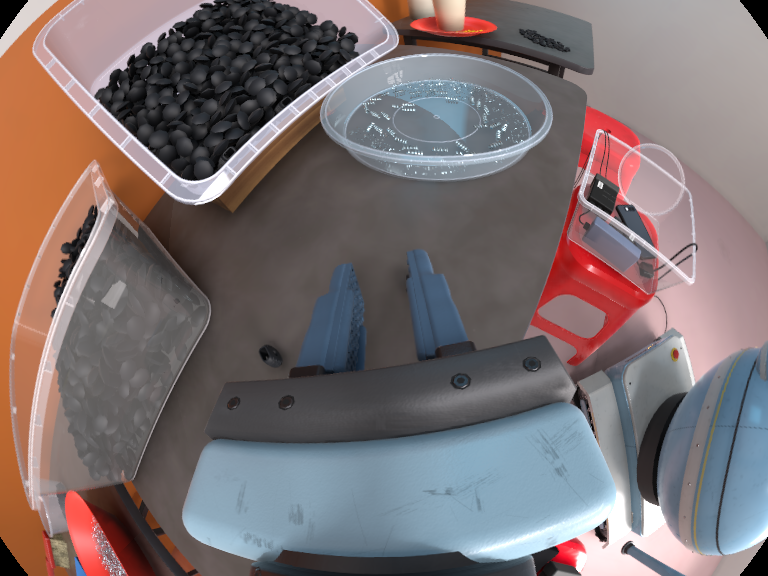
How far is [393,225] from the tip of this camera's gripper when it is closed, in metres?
0.081

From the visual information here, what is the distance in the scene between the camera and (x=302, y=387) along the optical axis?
2.62 inches

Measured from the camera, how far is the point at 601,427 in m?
0.574

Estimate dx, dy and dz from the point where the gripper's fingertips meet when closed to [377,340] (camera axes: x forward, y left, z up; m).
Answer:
(0.033, 0.005, -0.041)

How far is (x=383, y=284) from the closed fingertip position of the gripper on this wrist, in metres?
0.048

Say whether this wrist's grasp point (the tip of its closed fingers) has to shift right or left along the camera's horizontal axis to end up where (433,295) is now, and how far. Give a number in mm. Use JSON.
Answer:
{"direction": "right", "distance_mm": 19}

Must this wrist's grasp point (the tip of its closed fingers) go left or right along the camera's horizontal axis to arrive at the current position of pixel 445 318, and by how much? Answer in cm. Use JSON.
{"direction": "right", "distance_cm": 2.1}

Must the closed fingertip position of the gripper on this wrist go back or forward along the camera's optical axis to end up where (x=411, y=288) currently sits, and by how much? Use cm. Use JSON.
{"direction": "back", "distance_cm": 3.9}

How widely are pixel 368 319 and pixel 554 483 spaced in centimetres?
16.6

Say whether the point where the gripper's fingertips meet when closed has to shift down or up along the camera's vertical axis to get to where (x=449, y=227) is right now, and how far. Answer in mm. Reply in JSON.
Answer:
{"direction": "up", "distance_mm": 43}

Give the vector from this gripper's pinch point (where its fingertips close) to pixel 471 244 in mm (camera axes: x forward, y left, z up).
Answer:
(49, -67, 28)

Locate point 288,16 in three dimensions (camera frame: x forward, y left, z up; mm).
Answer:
(199, 113, 322)

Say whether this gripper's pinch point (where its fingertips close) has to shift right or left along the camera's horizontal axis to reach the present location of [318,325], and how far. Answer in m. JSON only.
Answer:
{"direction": "left", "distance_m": 0.026}

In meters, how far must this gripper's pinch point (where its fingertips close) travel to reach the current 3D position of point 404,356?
0.058

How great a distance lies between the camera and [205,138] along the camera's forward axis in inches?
6.82

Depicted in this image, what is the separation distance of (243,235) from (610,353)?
3.793ft

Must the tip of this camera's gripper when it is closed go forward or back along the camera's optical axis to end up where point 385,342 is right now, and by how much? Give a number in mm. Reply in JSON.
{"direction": "forward", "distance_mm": 31}

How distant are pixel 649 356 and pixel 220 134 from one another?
1.091 meters

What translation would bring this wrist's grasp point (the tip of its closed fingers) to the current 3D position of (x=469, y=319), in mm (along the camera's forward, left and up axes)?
(27, -58, -27)

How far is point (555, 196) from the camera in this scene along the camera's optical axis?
0.679ft
